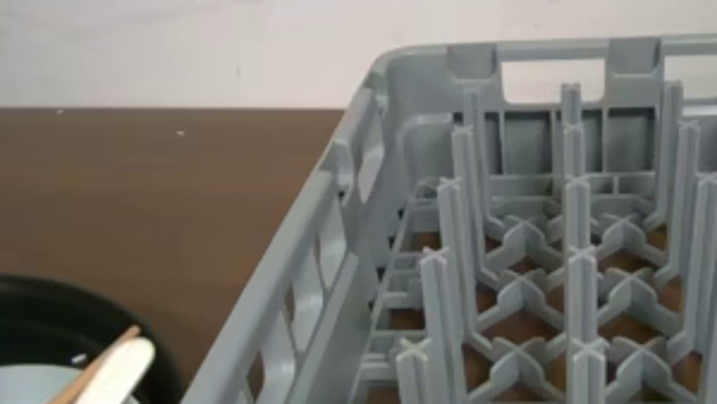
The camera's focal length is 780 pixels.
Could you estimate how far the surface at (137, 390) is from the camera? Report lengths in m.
Approx. 0.361m.
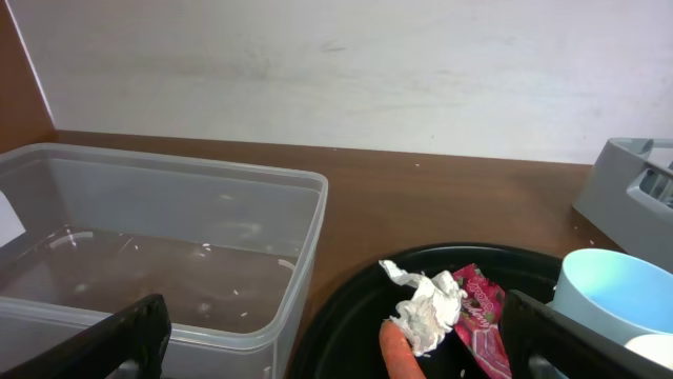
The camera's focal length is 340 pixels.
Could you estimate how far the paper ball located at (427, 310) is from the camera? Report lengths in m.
Approx. 0.283m.
